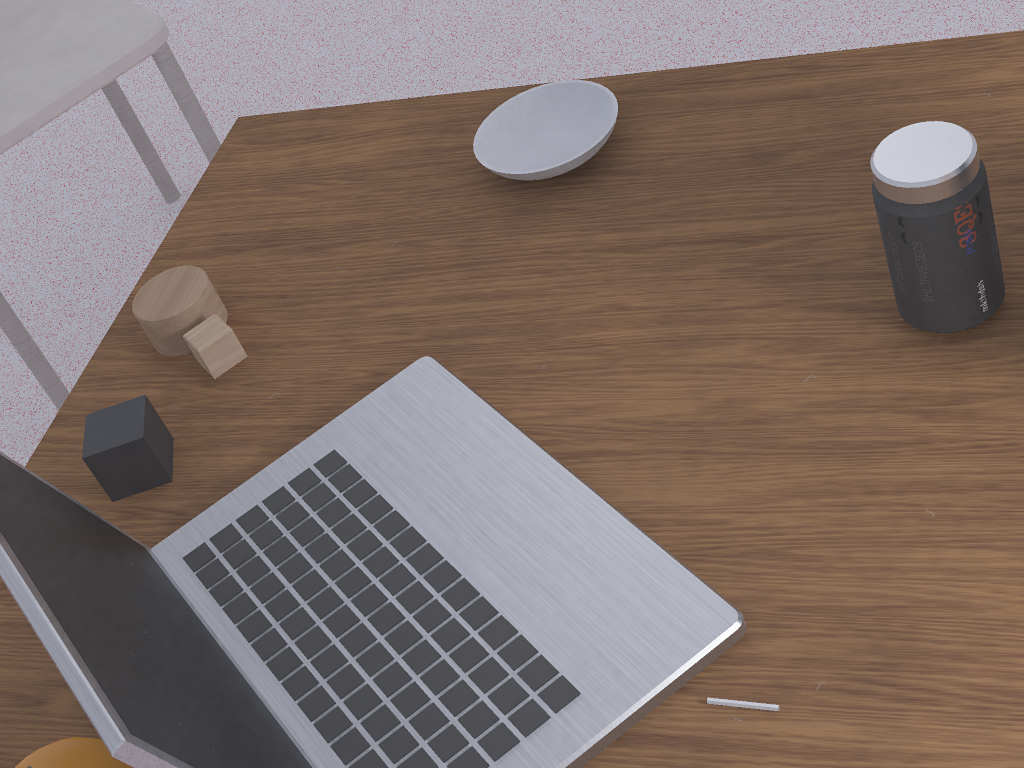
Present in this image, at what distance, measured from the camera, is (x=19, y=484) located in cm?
89.2

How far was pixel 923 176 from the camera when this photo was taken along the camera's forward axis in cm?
87.8

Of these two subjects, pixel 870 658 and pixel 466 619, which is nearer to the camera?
pixel 870 658

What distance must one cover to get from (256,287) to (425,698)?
42.9cm

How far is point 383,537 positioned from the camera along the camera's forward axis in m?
0.956

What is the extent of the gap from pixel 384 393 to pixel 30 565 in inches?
12.73

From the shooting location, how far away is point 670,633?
33.16 inches

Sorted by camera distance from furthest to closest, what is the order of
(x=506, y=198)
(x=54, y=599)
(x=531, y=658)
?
1. (x=506, y=198)
2. (x=531, y=658)
3. (x=54, y=599)

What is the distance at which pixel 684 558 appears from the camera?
35.06 inches

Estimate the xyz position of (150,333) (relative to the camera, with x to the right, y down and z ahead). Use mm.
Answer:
(-248, -35, 1158)

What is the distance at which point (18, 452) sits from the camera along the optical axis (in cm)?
250.5

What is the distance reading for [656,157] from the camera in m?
1.157

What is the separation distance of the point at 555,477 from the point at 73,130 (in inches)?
96.51

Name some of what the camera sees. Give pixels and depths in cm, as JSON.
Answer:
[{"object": "block", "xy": [128, 448], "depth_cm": 104.8}]

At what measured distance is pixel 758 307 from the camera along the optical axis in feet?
3.327

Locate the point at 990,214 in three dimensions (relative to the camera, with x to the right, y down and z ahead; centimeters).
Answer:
(25.7, -9.1, 90.7)

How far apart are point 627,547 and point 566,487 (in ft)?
0.206
